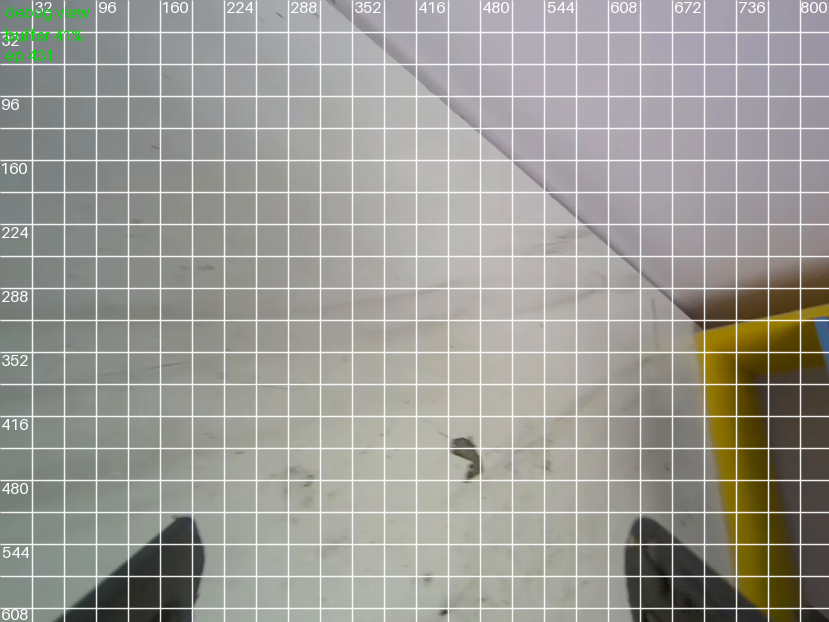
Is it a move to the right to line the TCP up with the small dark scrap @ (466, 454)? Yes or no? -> yes
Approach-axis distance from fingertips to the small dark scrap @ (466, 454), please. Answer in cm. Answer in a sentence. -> I'd say 15.4 centimetres.
